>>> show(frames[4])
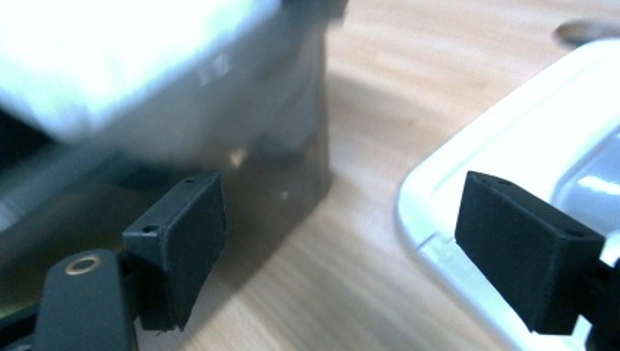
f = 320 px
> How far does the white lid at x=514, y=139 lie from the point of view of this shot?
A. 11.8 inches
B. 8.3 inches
B.
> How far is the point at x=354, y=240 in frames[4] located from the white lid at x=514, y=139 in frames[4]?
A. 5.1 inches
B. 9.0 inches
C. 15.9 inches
A.
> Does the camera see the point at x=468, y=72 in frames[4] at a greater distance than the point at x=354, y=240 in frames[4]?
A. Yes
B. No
A.
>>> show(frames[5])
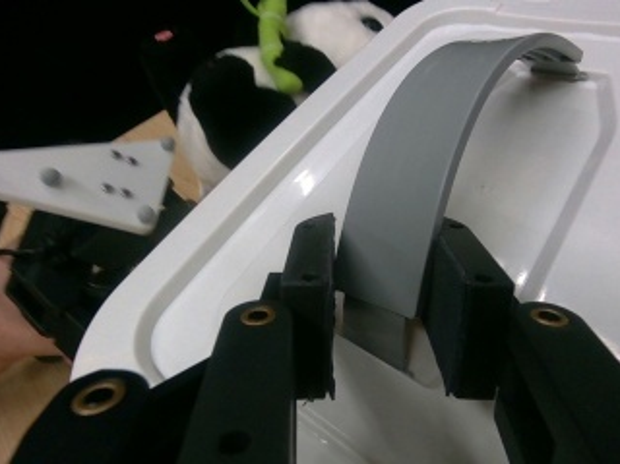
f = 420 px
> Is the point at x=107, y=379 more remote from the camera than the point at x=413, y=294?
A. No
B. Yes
A.
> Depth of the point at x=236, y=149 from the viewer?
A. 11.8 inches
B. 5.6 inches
A.
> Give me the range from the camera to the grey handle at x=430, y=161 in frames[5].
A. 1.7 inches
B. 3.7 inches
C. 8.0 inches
B.
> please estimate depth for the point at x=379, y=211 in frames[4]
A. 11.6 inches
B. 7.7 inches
B.
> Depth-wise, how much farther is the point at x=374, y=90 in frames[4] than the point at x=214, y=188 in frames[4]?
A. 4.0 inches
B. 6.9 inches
B.
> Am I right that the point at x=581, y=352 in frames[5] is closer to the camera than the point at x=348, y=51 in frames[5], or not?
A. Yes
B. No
A.
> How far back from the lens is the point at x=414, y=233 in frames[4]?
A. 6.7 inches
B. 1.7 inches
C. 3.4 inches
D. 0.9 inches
A.
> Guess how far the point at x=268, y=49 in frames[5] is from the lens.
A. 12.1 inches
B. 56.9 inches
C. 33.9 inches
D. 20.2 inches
A.
